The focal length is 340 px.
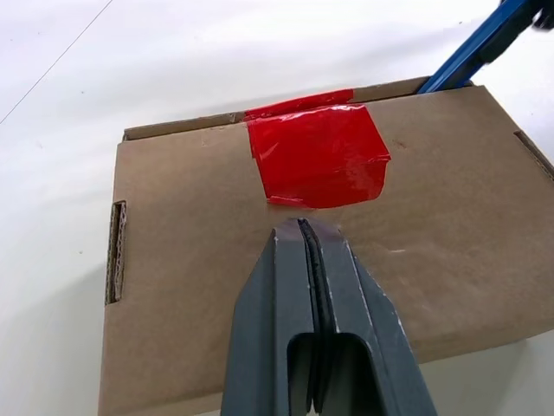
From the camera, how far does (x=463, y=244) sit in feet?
0.345

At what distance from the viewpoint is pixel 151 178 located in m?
0.122

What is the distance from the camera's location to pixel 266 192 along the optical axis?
0.378 ft

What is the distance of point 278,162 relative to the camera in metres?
0.120

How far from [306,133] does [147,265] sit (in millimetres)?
70

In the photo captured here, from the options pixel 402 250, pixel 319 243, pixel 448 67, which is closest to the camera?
pixel 319 243

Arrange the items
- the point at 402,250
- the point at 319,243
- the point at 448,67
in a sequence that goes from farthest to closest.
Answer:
the point at 448,67 → the point at 402,250 → the point at 319,243

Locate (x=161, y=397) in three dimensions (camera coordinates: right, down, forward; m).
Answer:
(-0.028, 0.045, 0.081)

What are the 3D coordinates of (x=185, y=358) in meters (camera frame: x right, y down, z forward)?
(-0.023, 0.038, 0.086)

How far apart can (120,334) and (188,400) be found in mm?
26

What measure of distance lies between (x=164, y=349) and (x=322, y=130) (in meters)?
0.088

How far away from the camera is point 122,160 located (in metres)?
0.125

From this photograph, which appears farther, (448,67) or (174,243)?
(448,67)

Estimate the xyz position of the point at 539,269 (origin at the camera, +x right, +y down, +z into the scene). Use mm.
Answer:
(75, 17, 96)

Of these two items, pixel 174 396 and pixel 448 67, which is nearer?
pixel 174 396

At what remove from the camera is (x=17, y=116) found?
0.242 m

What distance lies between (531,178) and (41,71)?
338mm

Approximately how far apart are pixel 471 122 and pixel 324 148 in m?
0.061

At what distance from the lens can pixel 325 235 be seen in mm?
77

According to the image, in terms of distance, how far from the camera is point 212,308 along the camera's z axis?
94 mm

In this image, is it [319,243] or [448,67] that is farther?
[448,67]

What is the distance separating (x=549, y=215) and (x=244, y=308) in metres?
0.102

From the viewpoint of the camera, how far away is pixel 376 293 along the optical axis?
6.5 cm
